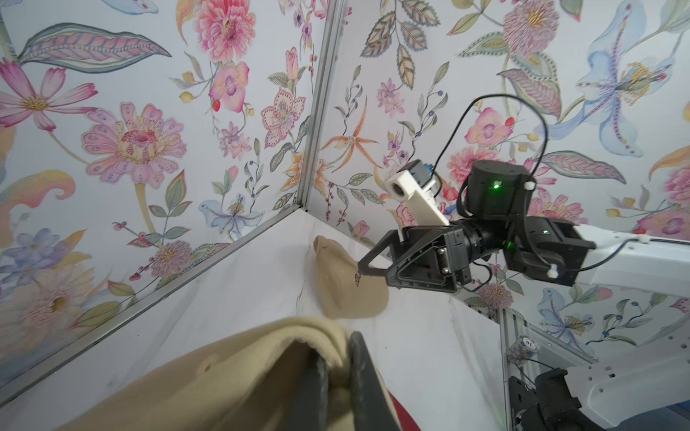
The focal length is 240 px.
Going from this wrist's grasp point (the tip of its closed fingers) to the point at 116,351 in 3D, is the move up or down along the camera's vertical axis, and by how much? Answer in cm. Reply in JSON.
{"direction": "down", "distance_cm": 17.6}

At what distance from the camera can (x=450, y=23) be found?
0.561 m

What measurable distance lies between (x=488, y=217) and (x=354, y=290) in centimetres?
37.0

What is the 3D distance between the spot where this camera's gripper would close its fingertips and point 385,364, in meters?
0.500

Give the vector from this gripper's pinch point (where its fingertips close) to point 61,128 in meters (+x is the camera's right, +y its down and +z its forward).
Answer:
(-0.362, -0.149, 0.217)

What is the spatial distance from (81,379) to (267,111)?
1.915 feet

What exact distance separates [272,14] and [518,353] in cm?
92.1

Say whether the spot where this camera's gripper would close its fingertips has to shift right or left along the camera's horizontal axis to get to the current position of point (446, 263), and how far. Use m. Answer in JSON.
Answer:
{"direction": "right", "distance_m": 0.115}

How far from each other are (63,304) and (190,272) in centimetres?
21.1

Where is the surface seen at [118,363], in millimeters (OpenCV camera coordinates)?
(-370, 239, 401)

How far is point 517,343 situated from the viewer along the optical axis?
23.08 inches

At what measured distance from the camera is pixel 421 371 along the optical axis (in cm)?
52.2

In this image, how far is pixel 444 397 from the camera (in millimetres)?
493

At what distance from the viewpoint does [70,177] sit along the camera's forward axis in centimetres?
33.9

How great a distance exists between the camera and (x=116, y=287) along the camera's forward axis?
0.456 m

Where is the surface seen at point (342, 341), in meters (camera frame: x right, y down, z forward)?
(0.000, 0.043, 0.084)

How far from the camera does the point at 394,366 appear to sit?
0.516 meters

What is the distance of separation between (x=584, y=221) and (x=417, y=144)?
1.413 feet

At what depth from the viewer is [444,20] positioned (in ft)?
1.850

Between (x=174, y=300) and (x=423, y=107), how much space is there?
2.410 feet

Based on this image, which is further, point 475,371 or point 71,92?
point 475,371

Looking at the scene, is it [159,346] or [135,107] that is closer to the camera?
[135,107]

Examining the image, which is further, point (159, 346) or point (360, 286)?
point (360, 286)

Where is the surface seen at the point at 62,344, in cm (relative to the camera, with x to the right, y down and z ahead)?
(-47.2, 21.4, 40.9)

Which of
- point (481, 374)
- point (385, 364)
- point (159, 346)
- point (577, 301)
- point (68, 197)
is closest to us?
point (68, 197)

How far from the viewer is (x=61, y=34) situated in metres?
0.281

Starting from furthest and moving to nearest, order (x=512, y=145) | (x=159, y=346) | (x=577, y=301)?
(x=577, y=301) → (x=512, y=145) → (x=159, y=346)
